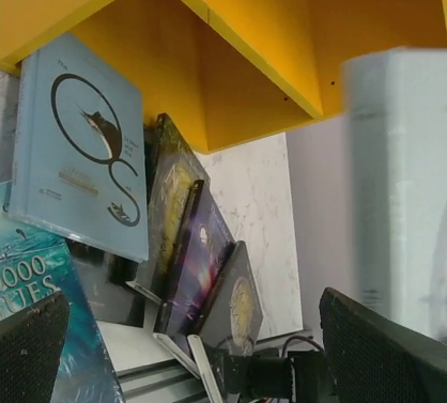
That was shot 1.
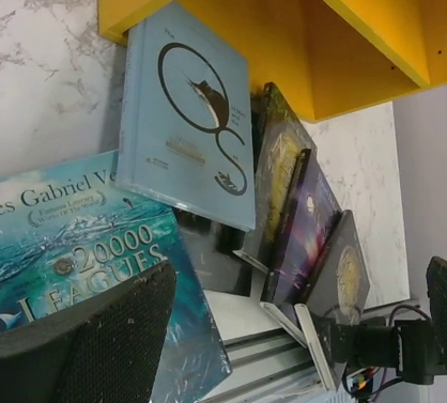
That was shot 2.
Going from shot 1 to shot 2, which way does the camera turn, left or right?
Left.
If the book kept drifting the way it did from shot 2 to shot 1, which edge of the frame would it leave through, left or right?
Left.
